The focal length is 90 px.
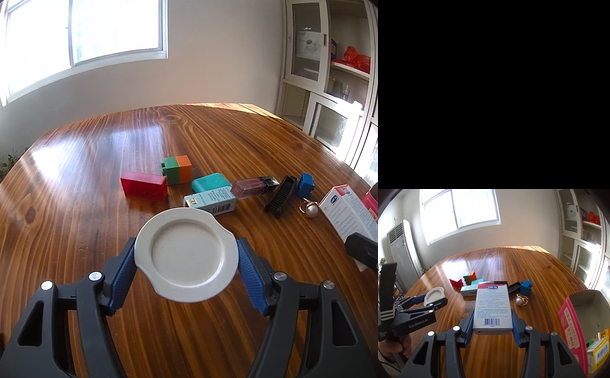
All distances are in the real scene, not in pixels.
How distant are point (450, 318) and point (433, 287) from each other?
243mm

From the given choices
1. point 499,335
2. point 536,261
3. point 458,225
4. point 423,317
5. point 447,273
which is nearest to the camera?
point 423,317

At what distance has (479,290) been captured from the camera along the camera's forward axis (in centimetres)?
12.8

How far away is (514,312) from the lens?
10.4 cm

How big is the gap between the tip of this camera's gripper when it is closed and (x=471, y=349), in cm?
10.0

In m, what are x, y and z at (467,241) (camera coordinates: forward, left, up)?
(1.179, 0.380, 0.717)

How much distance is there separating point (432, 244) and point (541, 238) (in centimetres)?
184.0

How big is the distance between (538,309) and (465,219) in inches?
59.67

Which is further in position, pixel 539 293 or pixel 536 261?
pixel 536 261

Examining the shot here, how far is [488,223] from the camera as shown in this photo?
1.040 m

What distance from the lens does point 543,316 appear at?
18.1 cm

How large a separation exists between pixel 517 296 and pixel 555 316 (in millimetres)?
111

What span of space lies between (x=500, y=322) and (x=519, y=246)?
745 mm

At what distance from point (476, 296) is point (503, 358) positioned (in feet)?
0.408

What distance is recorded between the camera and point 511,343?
148mm

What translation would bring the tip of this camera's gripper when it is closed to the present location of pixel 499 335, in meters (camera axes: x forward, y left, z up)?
(0.037, -0.013, -0.062)

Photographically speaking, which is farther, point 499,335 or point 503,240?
point 503,240

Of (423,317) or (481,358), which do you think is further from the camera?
(481,358)

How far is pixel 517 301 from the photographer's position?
0.694 feet

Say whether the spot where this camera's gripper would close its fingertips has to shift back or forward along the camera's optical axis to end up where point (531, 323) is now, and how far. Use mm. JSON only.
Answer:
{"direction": "forward", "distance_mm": 45}

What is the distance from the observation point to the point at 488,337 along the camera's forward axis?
6.56 inches

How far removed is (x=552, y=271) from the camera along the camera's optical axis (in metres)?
0.320

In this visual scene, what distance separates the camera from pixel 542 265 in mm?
380

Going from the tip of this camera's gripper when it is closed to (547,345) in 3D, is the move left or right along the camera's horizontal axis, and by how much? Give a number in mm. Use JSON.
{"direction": "right", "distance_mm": 51}

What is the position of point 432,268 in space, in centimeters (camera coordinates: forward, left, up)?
(61.0, 49.6, 16.2)

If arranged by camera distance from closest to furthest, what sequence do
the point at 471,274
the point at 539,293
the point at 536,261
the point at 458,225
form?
the point at 539,293
the point at 471,274
the point at 536,261
the point at 458,225

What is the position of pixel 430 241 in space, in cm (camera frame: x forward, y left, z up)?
(121.1, 117.6, 88.6)
